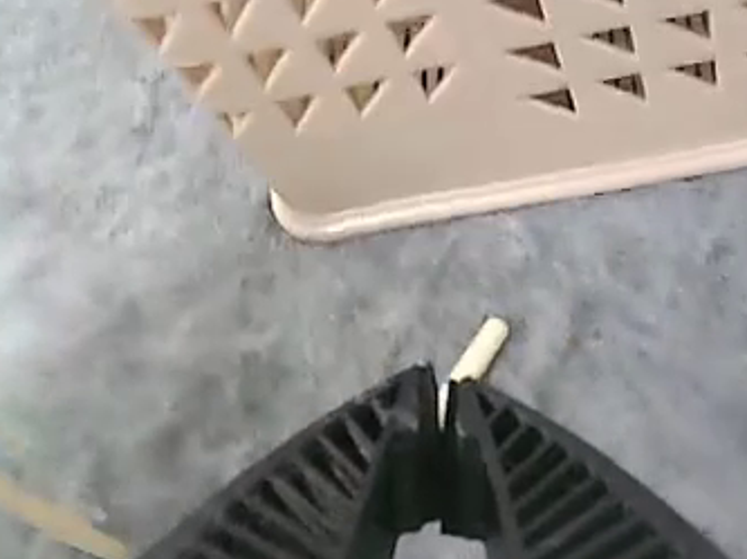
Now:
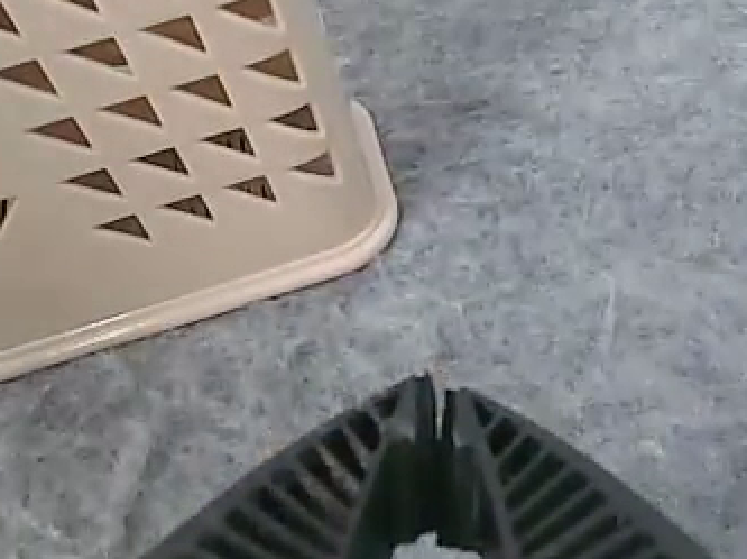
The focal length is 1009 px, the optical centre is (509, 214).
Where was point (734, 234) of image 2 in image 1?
out of view
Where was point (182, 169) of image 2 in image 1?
[630, 48]
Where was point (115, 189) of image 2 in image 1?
[556, 63]
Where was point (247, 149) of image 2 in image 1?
[705, 32]
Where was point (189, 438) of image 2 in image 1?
[600, 322]
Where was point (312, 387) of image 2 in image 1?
[732, 288]
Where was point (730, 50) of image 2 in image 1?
out of view
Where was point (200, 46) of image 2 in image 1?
out of view
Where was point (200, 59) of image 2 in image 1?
out of view
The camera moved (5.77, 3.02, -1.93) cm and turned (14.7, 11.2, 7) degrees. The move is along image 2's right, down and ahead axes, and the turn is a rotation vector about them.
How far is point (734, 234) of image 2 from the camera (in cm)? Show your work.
Match in image 1: out of view, so can't triangulate
Depth ≈ 24.2 cm
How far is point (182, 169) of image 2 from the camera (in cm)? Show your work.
Match in image 1: (630, 48)
Lens distortion: small
With the camera's turn undone = (630, 48) rotated by (-14.7, -11.2, -7) degrees = (426, 308)
Disparity in x = 426 − 182 = 244 px
Pixels from centre = 426 − 509 = -83 px
Depth = (focal length × move right − pixels from centre × move ahead) / disparity = (1009 × 5.77 − (-83) × (-1.93)) / 244 = (5821.93 − 160.19) / 244 = 5661.74 / 244 = 23.2 cm
